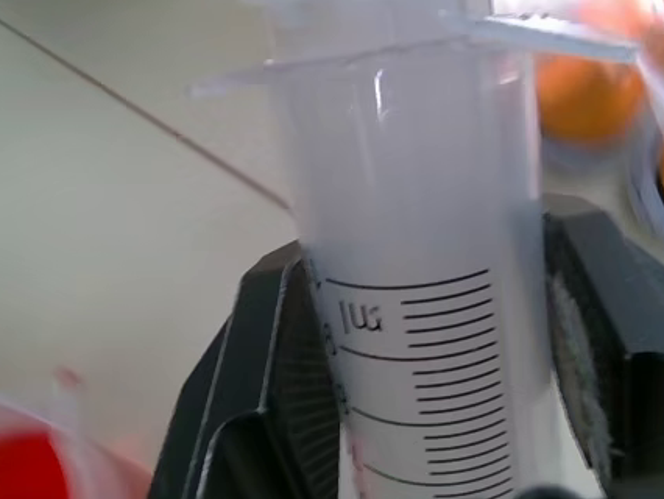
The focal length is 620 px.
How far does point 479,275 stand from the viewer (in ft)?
0.248

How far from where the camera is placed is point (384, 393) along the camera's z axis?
0.084 metres

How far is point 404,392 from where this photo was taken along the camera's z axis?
0.269 ft

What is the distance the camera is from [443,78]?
0.069 m

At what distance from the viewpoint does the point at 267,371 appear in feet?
0.216

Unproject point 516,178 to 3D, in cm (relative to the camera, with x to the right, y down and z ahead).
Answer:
(2.3, -0.9, 7.5)

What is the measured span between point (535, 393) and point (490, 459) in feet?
0.036

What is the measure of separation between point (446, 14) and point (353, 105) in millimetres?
15

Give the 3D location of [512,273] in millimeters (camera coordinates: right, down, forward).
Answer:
(23, 3, 78)

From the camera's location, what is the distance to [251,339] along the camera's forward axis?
70mm

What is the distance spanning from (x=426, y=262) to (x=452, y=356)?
1.3 cm

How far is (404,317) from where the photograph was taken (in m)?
0.077

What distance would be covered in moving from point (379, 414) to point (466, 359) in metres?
0.015

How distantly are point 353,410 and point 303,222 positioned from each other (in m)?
0.028

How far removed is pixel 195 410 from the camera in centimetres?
6.4

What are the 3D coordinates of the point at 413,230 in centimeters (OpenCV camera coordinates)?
(1.0, -0.2, 7.4)

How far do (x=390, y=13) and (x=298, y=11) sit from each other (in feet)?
0.037

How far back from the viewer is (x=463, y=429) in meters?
0.084
